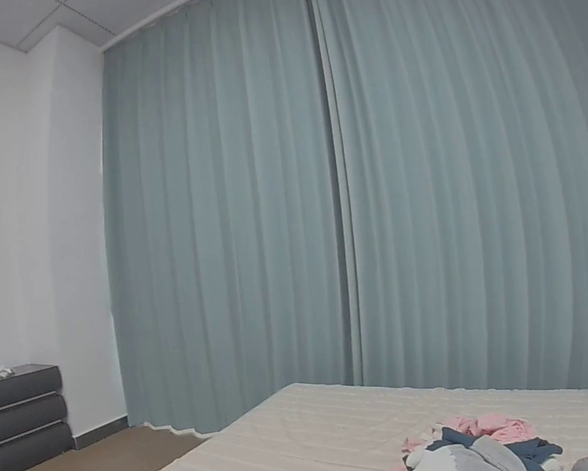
what depth is the spot at pixel (287, 159) at
Round it. Reply in plain English.
Around 1.8 m.
which one closer to camera, the spot at pixel (188, 71) or the spot at pixel (544, 373)? Reply in plain English.
Pretty sure it's the spot at pixel (544, 373).
Figure out the depth difference between the spot at pixel (97, 204) and the closer spot at pixel (514, 274)
Round it. Reply in plain English.
Just about 0.8 m.
Work out how far the spot at pixel (109, 327) is from the camera's viewpoint. Round it. Reply in plain English.
The spot at pixel (109, 327) sits about 2.0 m away.
Distance of the spot at pixel (544, 373) relative to the spot at pixel (109, 327)? Round it. Reply in plain English.
Straight line: 2.5 m.
The spot at pixel (460, 441): more than 0.96 m from the lens or not? Answer yes or no.
no
Find the real distance, not the image one, between the spot at pixel (97, 204) and the spot at pixel (188, 71). Round it. Reply in plain English.
Around 1.1 m, point to point.
